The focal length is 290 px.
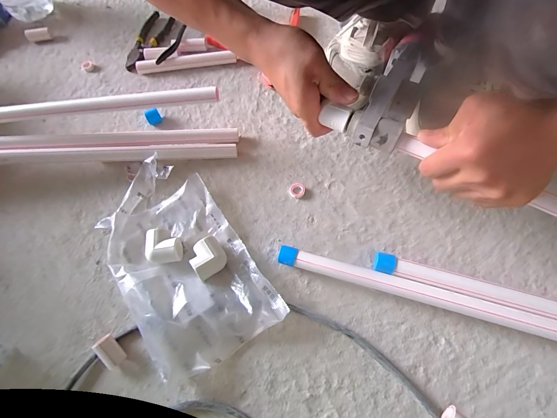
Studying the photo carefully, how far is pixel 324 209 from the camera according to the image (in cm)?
39.8

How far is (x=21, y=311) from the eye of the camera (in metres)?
0.35

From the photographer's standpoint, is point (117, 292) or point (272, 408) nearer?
point (272, 408)

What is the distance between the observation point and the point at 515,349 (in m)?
0.31

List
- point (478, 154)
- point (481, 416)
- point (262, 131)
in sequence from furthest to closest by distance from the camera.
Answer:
1. point (262, 131)
2. point (481, 416)
3. point (478, 154)

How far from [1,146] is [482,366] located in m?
0.66

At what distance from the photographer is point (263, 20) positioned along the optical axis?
1.002ft

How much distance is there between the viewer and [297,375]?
1.030 ft

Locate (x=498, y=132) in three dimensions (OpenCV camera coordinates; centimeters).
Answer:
(18.4, -6.4, 24.3)

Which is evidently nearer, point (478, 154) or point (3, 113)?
point (478, 154)

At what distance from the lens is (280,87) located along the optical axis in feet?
1.09

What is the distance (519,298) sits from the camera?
0.34 meters

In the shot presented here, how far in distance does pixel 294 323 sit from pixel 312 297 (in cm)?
3.7

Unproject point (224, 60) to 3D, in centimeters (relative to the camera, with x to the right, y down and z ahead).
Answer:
(-9.8, -27.0, 52.8)

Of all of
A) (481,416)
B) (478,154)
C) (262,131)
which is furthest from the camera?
(262,131)

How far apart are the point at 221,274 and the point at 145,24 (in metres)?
0.53

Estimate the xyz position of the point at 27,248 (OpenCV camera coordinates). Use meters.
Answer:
(-0.338, 0.053, 0.392)

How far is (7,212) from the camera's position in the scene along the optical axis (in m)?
0.42

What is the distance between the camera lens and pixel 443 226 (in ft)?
1.24

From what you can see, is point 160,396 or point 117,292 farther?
point 117,292

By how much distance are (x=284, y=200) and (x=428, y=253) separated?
0.643 feet

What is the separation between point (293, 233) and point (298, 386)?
17.4 centimetres

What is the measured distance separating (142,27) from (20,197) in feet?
1.27
